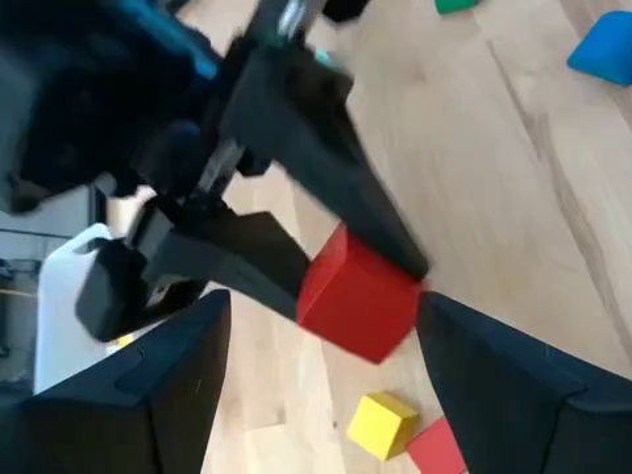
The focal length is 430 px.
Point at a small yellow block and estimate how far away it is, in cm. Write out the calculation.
Pixel: (382, 427)
Endpoints: (357, 412), (409, 438)
Apparent size = sqrt((409 - 357)^2 + (438 - 412)^2) = 58 px
Physical size ≈ 3.6 cm
Distance from the camera = focal length * physical size / apparent size = 430 * 3.6 / 58 = 26.7 cm
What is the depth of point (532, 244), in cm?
26.3
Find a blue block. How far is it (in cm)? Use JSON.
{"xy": [622, 44], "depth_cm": 23.7}
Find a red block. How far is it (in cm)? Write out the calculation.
Pixel: (358, 295)
Endpoints: (329, 340), (386, 261)
Apparent size = sqrt((386 - 329)^2 + (340 - 261)^2) = 97 px
Physical size ≈ 3.0 cm
Distance from the camera = focal length * physical size / apparent size = 430 * 3.0 / 97 = 13.3 cm
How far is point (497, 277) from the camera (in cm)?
27.2
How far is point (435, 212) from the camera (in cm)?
30.5
